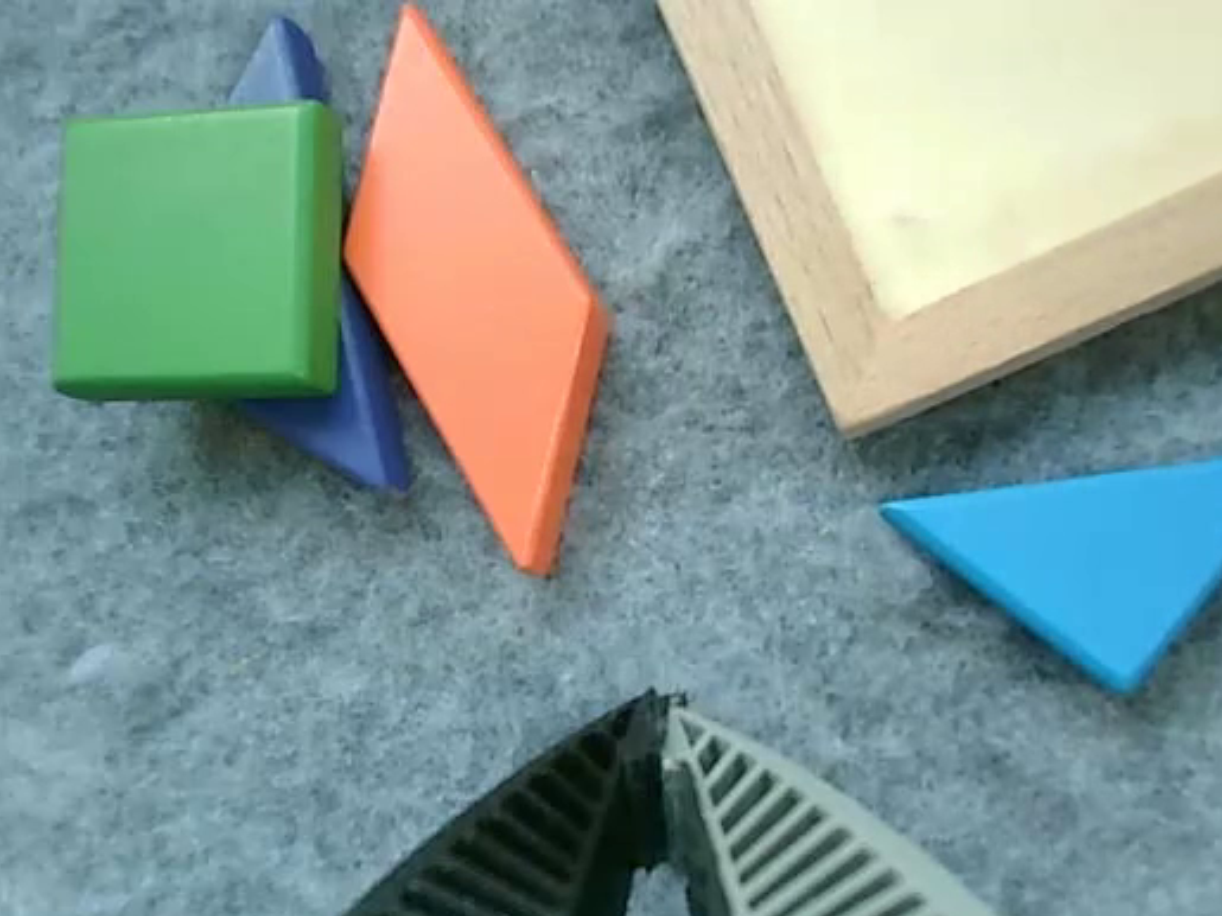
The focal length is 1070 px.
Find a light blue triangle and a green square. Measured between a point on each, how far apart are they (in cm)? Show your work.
Light blue triangle: at (1114, 554), depth ≈ 11.2 cm
Green square: at (202, 250), depth ≈ 12.7 cm
Gap in the image plane ≈ 10.9 cm
Depth gap = 12.7 - 11.2 = 1.5 cm
Total distance = sqrt(gap in the image plane^2 + depth gap^2) = sqrt(10.9^2 + 1.5^2) = 11.0 cm
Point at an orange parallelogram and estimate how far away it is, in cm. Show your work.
Location: (473, 285)
Edge pixels: (388, 340), (563, 240)
Size in pixels = sqrt((563 - 388)^2 + (340 - 240)^2) = 202 px
Actual size ≈ 2.5 cm
Depth = focal length * actual size / size in pixels = 1070 * 2.5 / 202 = 13.2 cm
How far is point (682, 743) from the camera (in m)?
0.117
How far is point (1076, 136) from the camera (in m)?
0.121
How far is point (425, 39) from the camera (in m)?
0.132
